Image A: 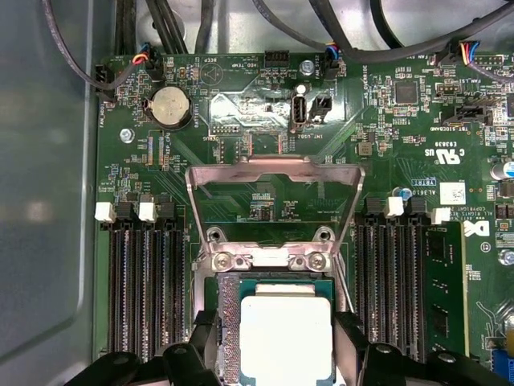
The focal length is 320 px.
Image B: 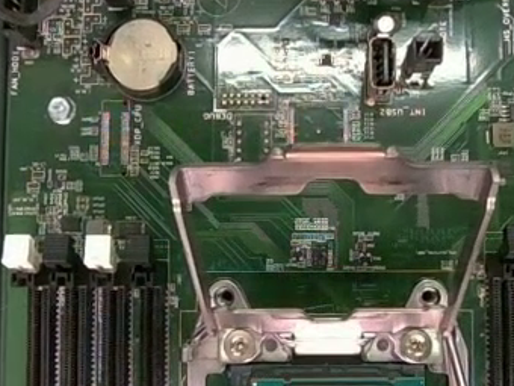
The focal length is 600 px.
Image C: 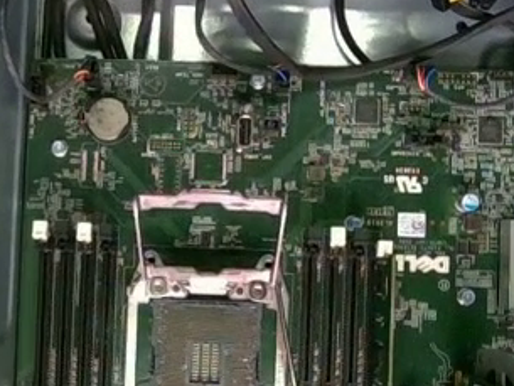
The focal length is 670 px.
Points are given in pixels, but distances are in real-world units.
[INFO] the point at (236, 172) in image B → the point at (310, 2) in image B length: 8.0 centimetres
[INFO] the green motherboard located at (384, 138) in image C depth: 32.6 centimetres
